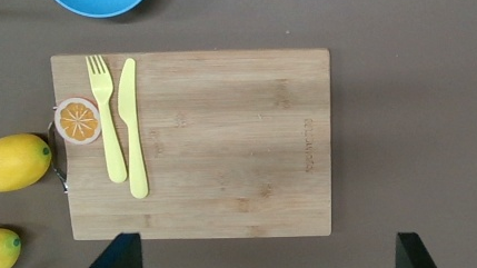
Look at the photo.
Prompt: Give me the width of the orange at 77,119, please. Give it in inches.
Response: Looks like 2.2 in.

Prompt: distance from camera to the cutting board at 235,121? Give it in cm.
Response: About 52.0 cm from the camera.

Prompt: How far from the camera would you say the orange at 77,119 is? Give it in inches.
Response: 20.3 in.

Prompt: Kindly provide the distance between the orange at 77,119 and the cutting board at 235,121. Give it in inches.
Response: 7.5 in

